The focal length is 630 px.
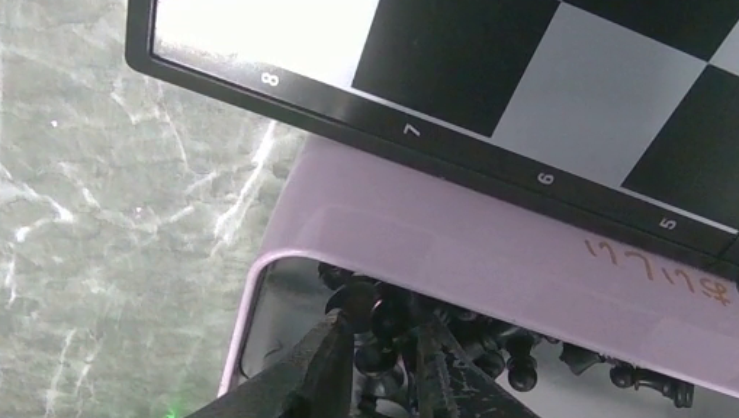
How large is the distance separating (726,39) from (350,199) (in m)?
0.078

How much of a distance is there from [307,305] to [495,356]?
5.8 centimetres

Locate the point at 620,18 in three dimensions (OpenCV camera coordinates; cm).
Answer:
(4.7, -3.6, 11.6)

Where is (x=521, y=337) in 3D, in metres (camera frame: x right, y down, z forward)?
(0.044, 0.037, 0.174)

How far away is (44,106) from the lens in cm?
16.6

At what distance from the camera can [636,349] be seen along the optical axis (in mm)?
121

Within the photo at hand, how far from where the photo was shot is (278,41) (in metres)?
0.129

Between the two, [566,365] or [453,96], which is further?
[566,365]

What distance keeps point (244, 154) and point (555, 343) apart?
105 mm

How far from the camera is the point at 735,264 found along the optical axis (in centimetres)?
14.6

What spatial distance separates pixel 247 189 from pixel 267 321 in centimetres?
4.7

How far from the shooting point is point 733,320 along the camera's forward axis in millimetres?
139

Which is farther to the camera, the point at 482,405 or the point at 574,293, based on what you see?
the point at 574,293

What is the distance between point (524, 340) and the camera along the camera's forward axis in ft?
0.573

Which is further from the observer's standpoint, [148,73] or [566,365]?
[566,365]

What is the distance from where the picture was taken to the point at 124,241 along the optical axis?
0.191 m

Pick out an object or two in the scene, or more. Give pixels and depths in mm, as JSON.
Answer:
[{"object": "pink tray", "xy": [550, 272], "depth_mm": 131}]

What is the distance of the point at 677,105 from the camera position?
0.407 ft
